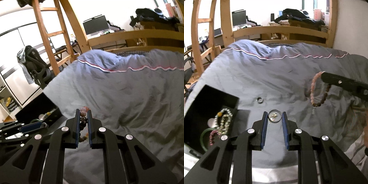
From where the camera stands, is the ladder at (50,35) or the office chair at (37,68) closer?

the ladder

Is it the case that the point at (89,132) is closer to the camera than the point at (96,74)?

yes

What is the distance between the camera and the point at (152,139)?

14.8 centimetres

The ladder at (50,35) and the office chair at (37,68): distance?

93.4 centimetres

